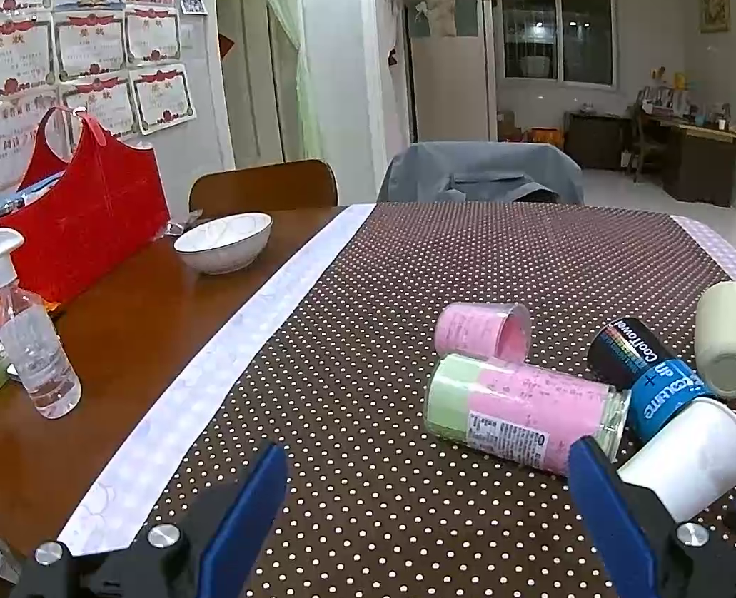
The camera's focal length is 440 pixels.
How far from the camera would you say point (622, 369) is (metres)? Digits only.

0.28

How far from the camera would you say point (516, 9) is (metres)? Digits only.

3.75

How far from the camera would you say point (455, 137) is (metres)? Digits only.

3.56

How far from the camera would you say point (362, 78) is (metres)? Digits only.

2.16

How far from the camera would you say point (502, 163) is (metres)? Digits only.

1.00

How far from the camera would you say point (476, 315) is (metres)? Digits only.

0.35

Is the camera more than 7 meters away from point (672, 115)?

No

